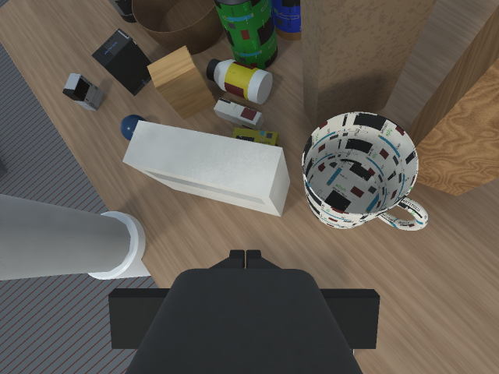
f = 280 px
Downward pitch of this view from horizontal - 71 deg
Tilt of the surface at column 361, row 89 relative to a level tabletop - 90 deg
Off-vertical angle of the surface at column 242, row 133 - 90 deg
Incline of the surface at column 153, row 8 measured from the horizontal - 75 deg
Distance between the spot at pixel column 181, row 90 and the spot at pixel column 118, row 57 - 0.11 metres
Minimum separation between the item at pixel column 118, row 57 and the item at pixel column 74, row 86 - 0.04 metres
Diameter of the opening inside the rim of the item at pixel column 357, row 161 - 0.09 metres
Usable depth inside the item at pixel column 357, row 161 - 0.11 metres
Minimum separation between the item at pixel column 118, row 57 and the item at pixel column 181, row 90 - 0.07 metres
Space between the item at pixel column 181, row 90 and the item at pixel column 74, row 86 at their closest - 0.14 metres
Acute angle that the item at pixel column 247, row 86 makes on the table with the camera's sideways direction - 29 deg
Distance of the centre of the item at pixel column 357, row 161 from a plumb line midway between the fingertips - 0.11 metres
